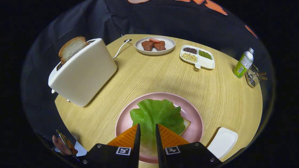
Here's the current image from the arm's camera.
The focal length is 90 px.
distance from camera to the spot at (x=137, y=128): 12 centimetres
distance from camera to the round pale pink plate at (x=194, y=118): 18 centimetres
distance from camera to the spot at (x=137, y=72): 32 centimetres
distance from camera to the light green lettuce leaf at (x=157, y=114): 16 centimetres
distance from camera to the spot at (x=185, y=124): 17 centimetres
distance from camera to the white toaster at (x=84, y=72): 19 centimetres
